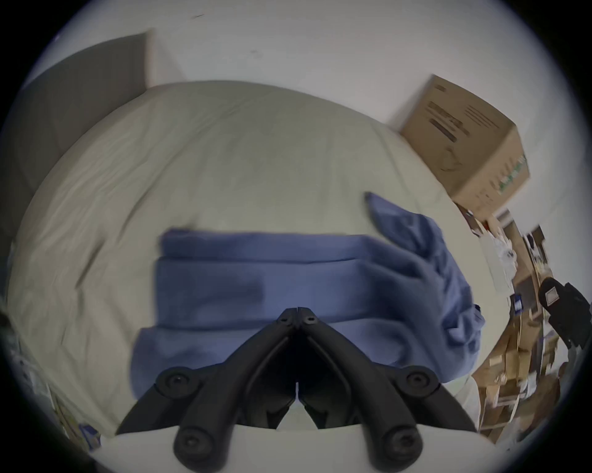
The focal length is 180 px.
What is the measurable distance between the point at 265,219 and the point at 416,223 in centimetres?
25.5

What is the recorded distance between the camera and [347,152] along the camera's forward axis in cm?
38.4

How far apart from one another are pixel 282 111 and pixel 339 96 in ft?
1.79

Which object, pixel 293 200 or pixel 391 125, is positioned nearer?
pixel 293 200

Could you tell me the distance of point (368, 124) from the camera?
0.64 m

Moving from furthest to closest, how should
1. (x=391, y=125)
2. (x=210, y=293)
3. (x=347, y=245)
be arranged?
(x=391, y=125)
(x=347, y=245)
(x=210, y=293)

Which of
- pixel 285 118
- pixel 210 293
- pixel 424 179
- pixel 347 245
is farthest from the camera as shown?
pixel 424 179

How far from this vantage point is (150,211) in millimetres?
173

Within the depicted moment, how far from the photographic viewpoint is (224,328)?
5.53 inches

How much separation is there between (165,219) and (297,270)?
17.2cm

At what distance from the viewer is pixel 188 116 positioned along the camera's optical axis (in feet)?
1.02

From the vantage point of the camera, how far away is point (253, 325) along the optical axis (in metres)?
0.15

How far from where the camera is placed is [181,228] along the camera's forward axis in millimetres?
176

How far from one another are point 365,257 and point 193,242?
0.678 ft

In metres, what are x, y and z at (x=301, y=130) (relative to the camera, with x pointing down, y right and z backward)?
(-0.264, 0.013, -0.382)

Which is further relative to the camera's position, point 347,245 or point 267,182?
point 267,182

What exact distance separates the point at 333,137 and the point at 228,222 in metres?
0.37

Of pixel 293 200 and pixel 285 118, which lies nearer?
pixel 293 200

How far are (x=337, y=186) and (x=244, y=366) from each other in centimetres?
29.2

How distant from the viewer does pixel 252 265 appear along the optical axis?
17.9 centimetres

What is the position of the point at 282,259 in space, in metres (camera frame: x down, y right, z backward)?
(0.025, -0.016, -0.194)

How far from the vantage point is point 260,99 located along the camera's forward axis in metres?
0.46

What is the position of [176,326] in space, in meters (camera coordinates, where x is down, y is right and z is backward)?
(0.085, -0.114, -0.127)
